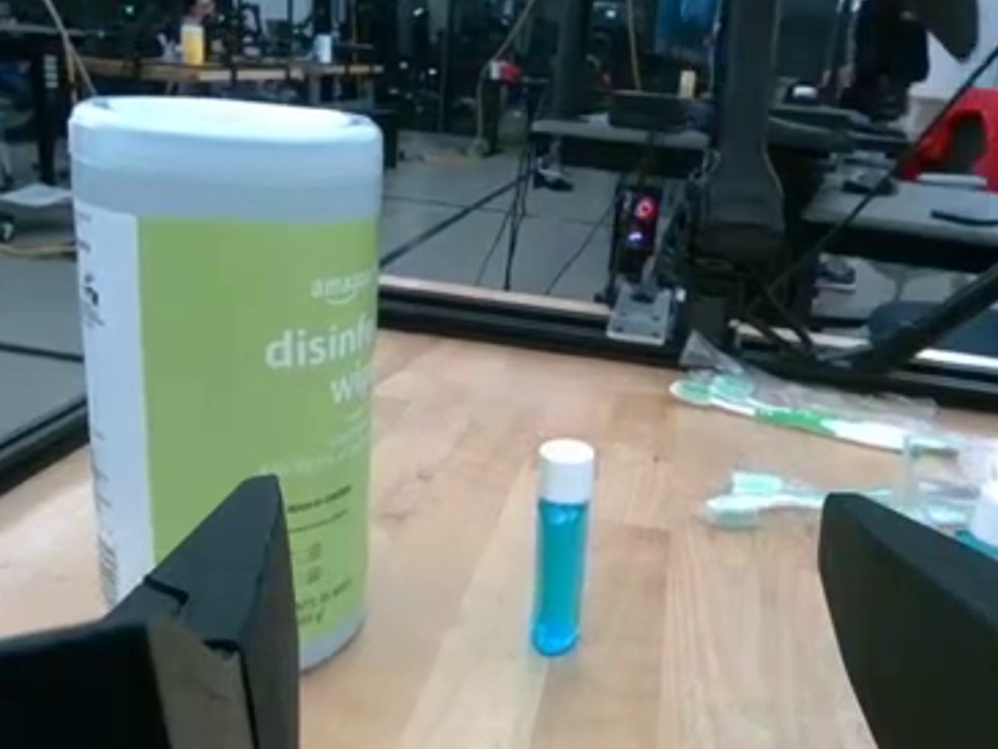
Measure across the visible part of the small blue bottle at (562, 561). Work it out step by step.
Actual size ~ 9.4 cm
Opposite edges: (558, 655), (568, 442)
Size in pixels = sqrt((568 - 558)**2 + (655 - 442)**2) = 213 px
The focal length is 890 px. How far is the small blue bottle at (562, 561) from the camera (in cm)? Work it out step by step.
Depth = focal length * actual size / size in pixels = 890 * 9.4 / 213 = 39.3 cm
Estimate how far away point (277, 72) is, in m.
4.715
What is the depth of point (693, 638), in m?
0.402
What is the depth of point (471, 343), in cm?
77.3
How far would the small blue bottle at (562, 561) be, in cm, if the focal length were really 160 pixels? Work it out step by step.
Depth = focal length * actual size / size in pixels = 160 * 9.4 / 213 = 7.1 cm
